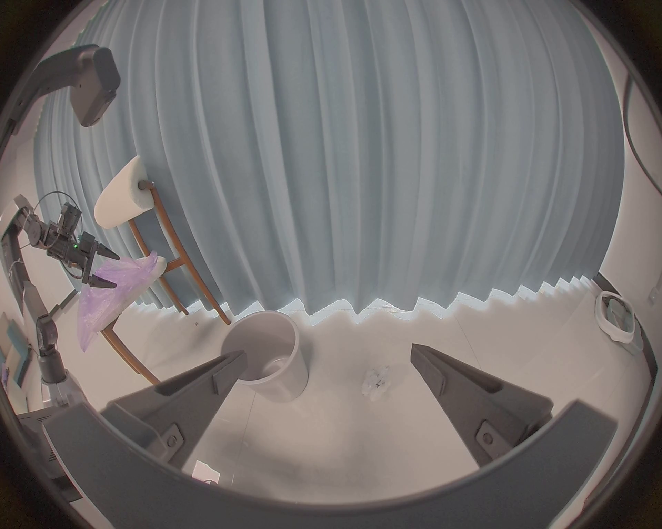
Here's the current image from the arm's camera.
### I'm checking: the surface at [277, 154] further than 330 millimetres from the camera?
Yes.

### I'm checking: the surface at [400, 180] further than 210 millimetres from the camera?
Yes.

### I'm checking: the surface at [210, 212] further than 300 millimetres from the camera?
Yes.

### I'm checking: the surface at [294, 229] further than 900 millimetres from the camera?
No.

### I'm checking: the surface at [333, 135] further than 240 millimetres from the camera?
Yes.

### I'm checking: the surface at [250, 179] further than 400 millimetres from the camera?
Yes.

